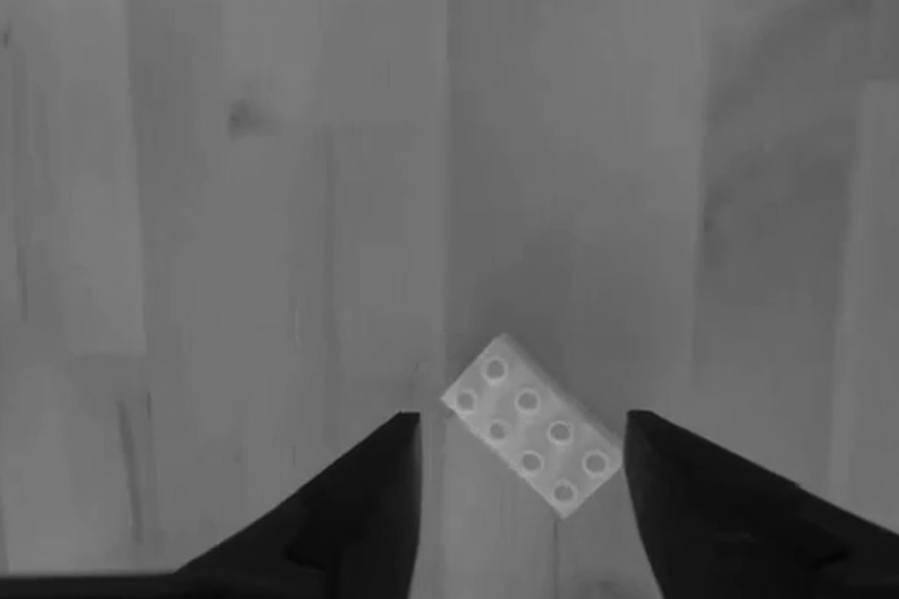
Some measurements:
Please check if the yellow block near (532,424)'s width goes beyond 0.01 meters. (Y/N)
Y
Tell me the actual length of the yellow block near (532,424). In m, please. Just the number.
0.065
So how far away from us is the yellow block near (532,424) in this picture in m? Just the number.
0.224
